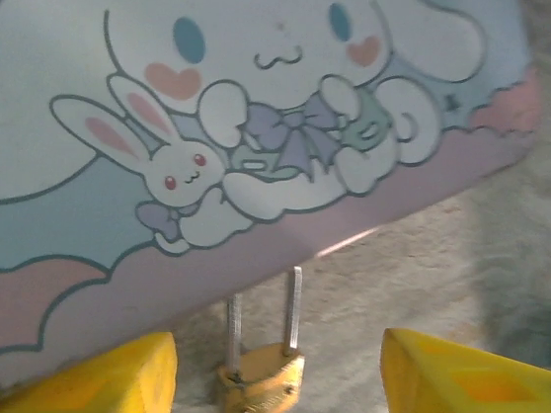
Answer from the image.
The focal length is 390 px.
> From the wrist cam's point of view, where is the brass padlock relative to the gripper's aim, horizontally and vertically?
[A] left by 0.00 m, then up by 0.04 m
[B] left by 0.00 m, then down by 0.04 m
[B]
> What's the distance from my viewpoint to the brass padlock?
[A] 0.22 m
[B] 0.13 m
[B]
